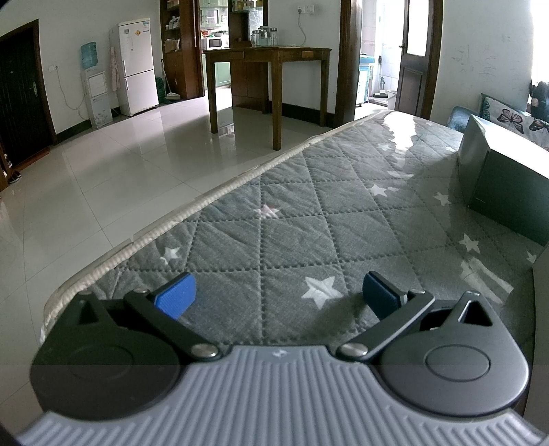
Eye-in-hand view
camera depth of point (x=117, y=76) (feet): 8.7
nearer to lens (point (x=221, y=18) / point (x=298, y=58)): point (x=298, y=58)
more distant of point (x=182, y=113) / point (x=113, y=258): point (x=182, y=113)
